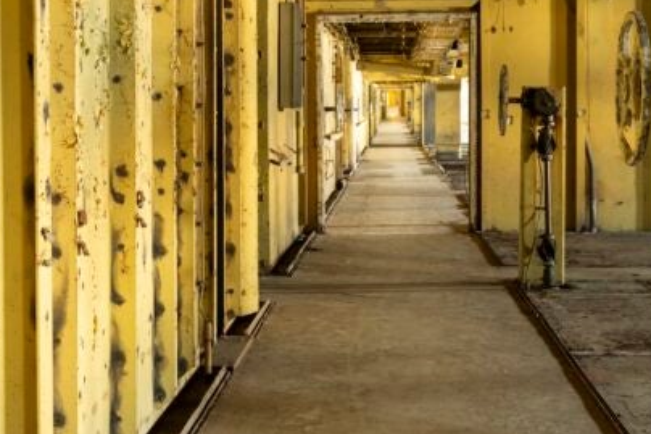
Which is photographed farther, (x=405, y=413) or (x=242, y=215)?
(x=242, y=215)

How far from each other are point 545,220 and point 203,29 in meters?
3.03

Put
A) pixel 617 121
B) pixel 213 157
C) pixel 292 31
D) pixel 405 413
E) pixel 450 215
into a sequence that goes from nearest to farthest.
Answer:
pixel 405 413, pixel 213 157, pixel 292 31, pixel 617 121, pixel 450 215

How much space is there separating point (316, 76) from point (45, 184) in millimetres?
7128

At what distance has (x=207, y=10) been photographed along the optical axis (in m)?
4.40

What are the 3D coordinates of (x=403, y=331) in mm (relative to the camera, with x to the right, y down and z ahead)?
(441, 638, 5242)

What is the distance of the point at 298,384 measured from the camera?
428 cm

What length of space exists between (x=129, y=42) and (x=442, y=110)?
22977 millimetres

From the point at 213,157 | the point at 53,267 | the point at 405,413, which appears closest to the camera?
the point at 53,267

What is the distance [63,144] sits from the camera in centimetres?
258

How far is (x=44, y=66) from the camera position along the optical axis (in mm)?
2314

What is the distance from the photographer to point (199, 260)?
4.30 metres

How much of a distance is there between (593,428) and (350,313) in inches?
91.2

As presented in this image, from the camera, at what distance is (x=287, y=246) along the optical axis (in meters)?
8.46

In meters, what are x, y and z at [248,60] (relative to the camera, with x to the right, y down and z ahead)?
(-0.45, -0.92, 5.39)

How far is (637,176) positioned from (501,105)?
2967mm

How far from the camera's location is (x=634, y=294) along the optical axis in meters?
6.11

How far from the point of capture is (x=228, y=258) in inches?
212

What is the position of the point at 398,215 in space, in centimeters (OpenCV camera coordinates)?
(88, -2, 1114)

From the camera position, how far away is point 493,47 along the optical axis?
9.09 m

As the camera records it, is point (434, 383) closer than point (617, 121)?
Yes

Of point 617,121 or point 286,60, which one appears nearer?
point 286,60

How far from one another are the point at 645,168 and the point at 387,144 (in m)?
24.6
